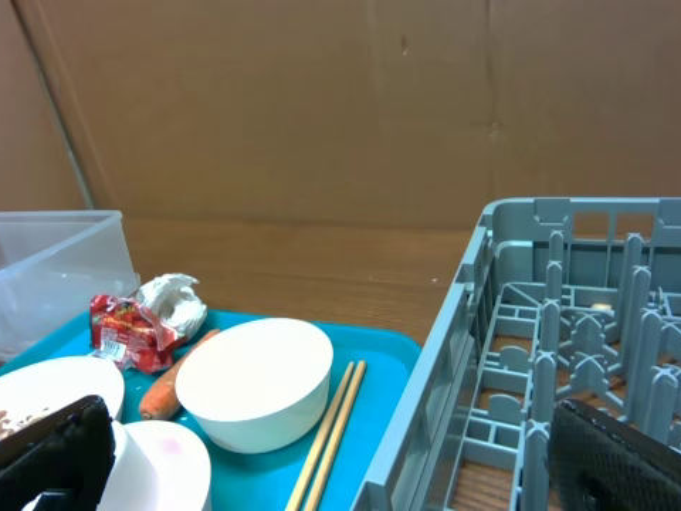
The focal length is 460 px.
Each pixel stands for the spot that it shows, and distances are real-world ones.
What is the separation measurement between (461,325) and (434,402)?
0.067 m

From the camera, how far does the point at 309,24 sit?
0.600 m

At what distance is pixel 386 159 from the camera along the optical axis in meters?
0.642

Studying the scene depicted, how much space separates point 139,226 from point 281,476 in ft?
2.273

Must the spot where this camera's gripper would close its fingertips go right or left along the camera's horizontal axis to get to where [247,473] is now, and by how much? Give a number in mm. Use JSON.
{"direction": "left", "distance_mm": 62}

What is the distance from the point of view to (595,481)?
81mm

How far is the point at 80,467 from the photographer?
3.24 inches

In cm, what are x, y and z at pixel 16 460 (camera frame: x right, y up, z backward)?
(-4.8, -3.0, -6.6)

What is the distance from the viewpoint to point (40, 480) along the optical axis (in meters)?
0.071

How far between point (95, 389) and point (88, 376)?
21 millimetres

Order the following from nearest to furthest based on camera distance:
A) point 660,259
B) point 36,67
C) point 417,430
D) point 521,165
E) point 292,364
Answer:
point 417,430 < point 292,364 < point 660,259 < point 521,165 < point 36,67

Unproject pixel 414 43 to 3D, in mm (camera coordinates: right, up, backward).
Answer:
(90, 257, -556)

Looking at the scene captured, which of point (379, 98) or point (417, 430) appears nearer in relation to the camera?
point (417, 430)

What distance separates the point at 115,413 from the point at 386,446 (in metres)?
0.260

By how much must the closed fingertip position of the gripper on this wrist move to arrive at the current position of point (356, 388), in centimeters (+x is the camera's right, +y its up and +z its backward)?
(1.6, -7.2, -27.6)

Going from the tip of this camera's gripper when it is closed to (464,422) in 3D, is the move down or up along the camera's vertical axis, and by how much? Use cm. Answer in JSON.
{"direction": "down", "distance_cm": 7.5}

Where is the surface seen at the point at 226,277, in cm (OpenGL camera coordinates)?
(-15.3, -2.9, -61.4)

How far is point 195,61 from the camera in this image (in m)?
0.707

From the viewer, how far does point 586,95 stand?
508 mm

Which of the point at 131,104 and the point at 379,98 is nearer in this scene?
the point at 379,98

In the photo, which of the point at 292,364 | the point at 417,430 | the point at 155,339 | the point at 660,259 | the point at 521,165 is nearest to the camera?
the point at 417,430

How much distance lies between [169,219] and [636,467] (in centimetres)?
90.1

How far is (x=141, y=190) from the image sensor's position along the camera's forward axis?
0.899 meters

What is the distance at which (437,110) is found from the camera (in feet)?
1.909

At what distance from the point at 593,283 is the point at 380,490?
0.334 meters

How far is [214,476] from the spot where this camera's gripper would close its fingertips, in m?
0.267

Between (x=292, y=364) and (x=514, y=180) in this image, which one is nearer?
(x=292, y=364)
